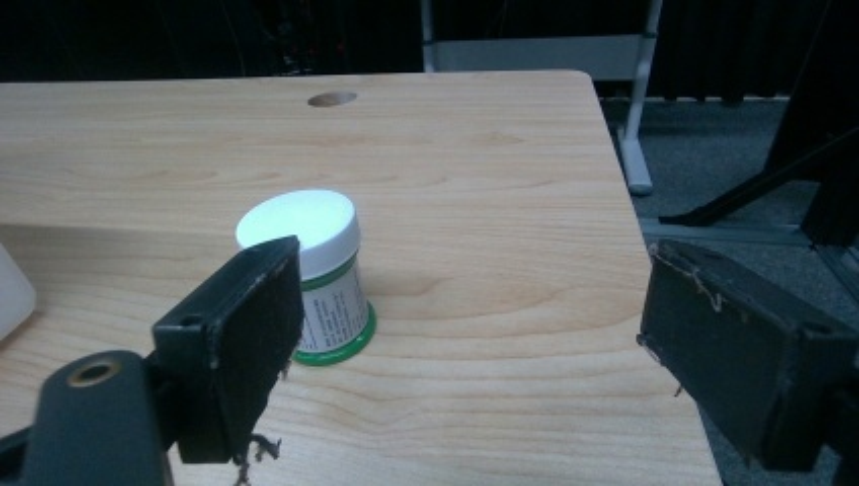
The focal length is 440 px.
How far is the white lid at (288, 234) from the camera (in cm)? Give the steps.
True size ≈ 4.1 cm
Edges: (236, 234), (359, 234)
Size in the image = 359 - 236 = 123 px
Distance from the camera = focal length * true size / size in the image = 440 * 4.1 / 123 = 14.7 cm
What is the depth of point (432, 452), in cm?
13.6
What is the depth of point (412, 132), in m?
0.350
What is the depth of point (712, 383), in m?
0.074
